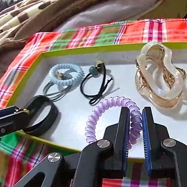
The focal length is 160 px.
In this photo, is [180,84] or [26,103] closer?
[180,84]

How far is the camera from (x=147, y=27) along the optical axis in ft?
0.87

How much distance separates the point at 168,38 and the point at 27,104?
0.25 m

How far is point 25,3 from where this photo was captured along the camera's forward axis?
1.01 meters

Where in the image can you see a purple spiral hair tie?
[109, 105]

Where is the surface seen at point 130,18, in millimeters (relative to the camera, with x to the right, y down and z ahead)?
(131, -285, 553)

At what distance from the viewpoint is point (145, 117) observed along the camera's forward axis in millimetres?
100

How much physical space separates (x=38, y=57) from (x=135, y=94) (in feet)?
0.62

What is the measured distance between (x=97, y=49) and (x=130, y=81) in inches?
2.79

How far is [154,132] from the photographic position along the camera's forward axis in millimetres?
83

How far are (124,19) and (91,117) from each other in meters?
0.51

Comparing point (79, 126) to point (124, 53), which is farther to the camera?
point (124, 53)

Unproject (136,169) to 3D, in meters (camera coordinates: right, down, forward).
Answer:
(0.038, 0.076, 0.142)

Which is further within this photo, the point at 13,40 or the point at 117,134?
the point at 13,40

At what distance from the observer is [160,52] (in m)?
0.18

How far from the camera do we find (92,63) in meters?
0.26

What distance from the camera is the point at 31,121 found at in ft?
0.74

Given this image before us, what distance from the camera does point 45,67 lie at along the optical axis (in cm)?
29.3
